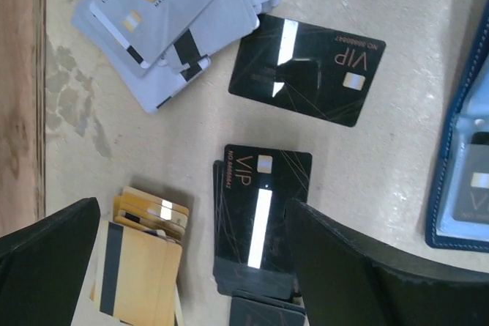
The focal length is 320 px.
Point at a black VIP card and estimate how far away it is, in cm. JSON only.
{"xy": [306, 65], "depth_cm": 19.9}
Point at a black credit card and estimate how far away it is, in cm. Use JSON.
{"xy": [265, 172], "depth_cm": 19.7}
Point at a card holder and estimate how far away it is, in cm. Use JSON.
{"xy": [470, 201], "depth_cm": 18.1}
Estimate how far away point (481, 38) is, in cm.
16.5
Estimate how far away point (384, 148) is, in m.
0.198
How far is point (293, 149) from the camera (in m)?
0.213
